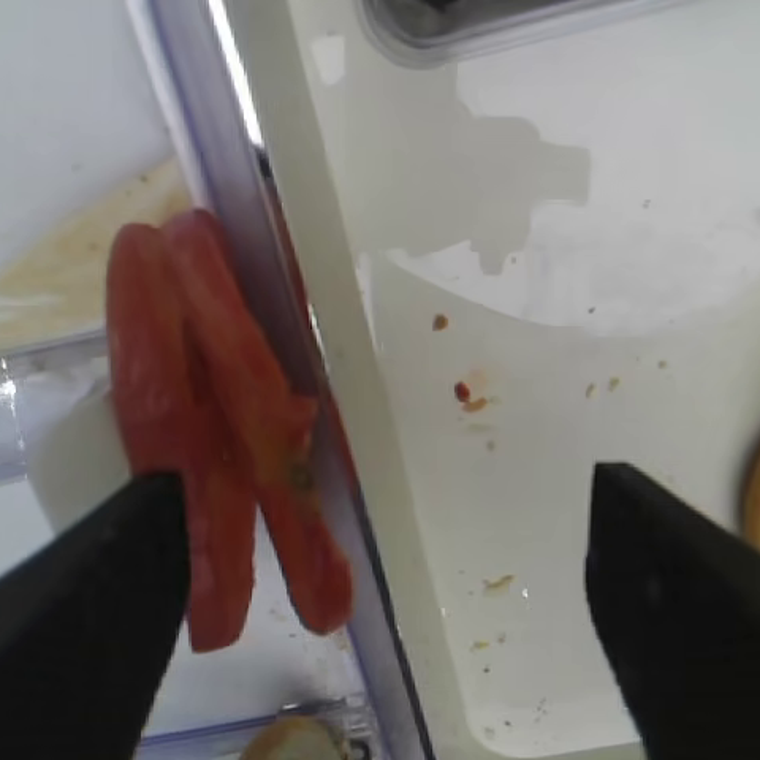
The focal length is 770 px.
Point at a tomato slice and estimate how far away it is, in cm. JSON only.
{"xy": [171, 420], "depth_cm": 14.7}
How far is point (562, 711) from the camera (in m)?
0.24
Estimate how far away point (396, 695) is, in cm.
23.5
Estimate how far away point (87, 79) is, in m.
0.17
